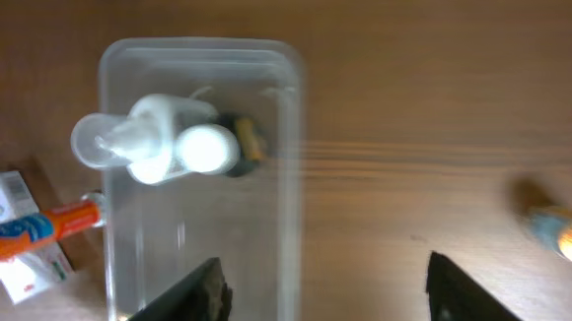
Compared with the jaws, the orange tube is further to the left in the image.
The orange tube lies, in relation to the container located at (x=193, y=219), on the left side of it in the image.
